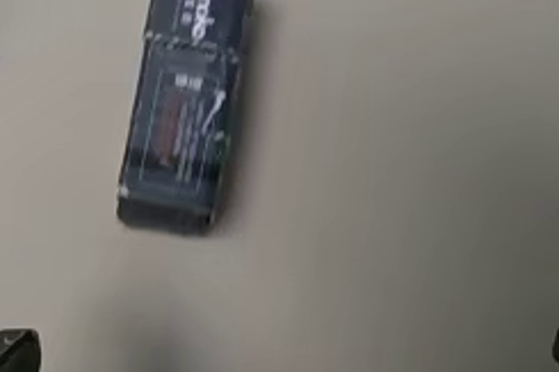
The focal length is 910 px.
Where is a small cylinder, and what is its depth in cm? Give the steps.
Position in the image: (183, 128)
Opposite edges: (135, 92), (239, 110)
Size in the image = sqrt((239 - 135)**2 + (110 - 92)**2) = 106 px
Physical size ~ 1.7 cm
Depth = focal length * physical size / size in the image = 910 * 1.7 / 106 = 14.6 cm
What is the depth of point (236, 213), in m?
0.156
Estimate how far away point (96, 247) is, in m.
0.155
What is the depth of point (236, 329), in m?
0.155
